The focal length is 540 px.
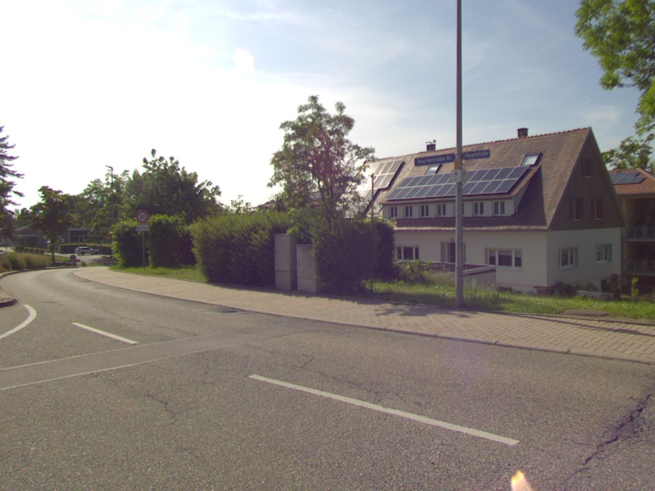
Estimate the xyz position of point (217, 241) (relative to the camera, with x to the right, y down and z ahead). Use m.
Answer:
(-3.51, -0.12, 17.36)

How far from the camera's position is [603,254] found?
124 ft

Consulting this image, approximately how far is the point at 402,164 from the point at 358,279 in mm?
34358

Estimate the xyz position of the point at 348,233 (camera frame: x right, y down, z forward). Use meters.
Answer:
(0.52, -0.30, 13.50)

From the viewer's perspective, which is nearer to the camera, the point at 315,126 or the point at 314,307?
the point at 314,307

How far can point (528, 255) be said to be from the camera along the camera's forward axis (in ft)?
110

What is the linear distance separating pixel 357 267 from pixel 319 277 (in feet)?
3.87

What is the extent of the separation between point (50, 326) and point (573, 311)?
31.1ft

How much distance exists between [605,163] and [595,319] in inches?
1267

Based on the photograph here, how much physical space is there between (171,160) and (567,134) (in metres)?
28.9

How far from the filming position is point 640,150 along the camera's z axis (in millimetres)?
72875

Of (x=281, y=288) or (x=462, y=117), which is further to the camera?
(x=281, y=288)

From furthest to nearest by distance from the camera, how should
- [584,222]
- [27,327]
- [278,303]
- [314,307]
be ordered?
1. [584,222]
2. [278,303]
3. [314,307]
4. [27,327]

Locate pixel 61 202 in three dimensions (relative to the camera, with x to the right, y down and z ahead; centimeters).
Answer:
(-3193, -504, 6557)

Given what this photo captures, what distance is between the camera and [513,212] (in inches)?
1361

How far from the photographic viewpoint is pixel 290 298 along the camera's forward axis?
13275 mm

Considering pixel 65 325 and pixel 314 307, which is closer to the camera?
pixel 65 325

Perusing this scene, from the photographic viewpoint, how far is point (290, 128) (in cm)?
1529

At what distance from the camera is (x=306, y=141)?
1443 centimetres

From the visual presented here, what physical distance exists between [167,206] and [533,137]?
27.1m

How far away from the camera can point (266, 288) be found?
15.4 metres

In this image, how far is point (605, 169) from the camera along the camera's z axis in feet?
121

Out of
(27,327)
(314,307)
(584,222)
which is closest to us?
(27,327)
